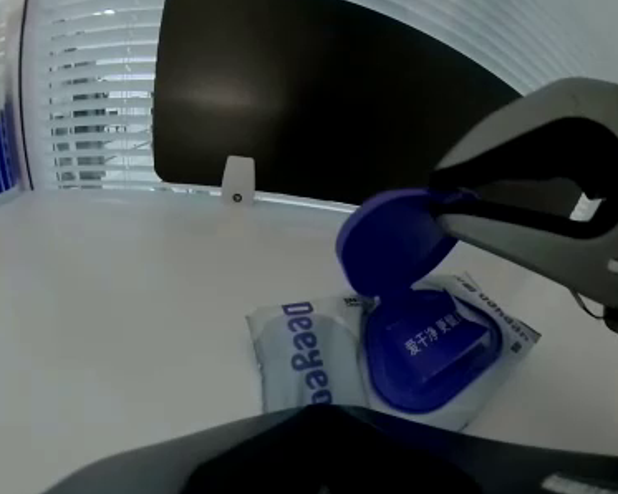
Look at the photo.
<question>Let me know the depth of the surface at (93, 221).</question>
<answer>Roughly 231 millimeters</answer>
<question>Let me know the depth of the surface at (381, 343).</question>
<answer>Roughly 123 millimeters</answer>
<question>Let me know the depth of the surface at (191, 72).</question>
<answer>Roughly 239 millimeters</answer>
<question>Let me know the depth of the surface at (375, 345).</question>
<answer>Roughly 122 millimeters</answer>
<question>Let me know the depth of the surface at (491, 106).</question>
<answer>Roughly 293 millimeters</answer>
<question>Let me know the depth of the surface at (388, 380).</question>
<answer>Roughly 107 millimeters</answer>
<question>If I'm looking through this camera, how far away is the surface at (487, 217)?</question>
<answer>Roughly 96 millimeters</answer>
<question>Checking: how far is the surface at (487, 217) from the surface at (381, 343)?</question>
<answer>Roughly 82 millimeters</answer>
